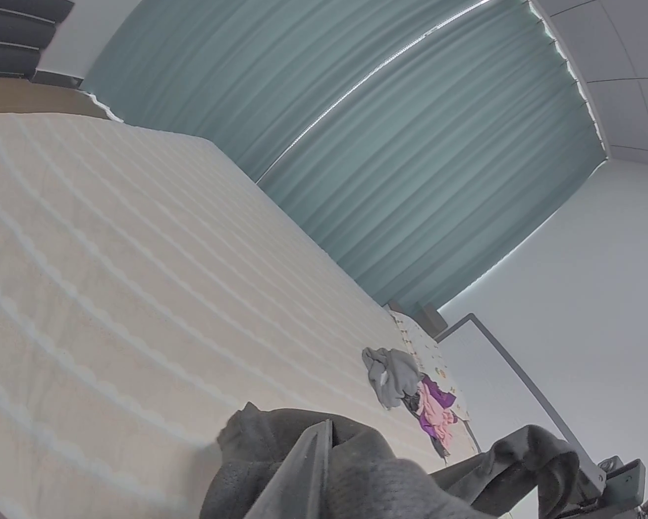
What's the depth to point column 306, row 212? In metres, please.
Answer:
1.758 metres
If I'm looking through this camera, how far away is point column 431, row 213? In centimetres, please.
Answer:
175.9 centimetres
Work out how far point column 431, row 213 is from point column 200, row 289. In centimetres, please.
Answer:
169.8 centimetres
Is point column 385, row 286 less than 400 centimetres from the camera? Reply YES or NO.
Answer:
YES
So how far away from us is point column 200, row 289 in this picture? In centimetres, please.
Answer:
43.5 centimetres
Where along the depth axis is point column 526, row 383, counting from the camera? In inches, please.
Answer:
40.0 inches
